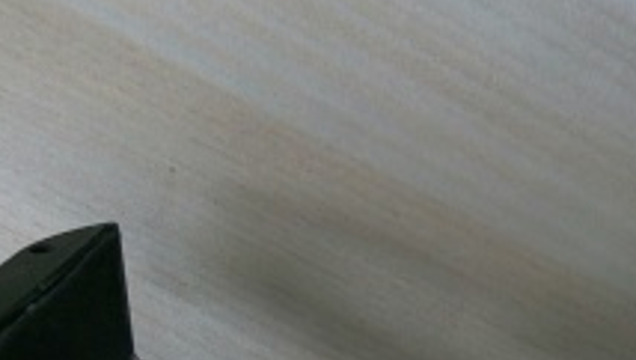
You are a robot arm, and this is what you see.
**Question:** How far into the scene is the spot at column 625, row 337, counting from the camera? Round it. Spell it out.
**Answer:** eleven centimetres

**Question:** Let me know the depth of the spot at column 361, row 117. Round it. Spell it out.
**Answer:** eleven centimetres

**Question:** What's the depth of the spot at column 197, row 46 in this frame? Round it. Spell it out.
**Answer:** eleven centimetres

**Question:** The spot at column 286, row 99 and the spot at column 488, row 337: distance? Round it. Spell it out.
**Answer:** five centimetres

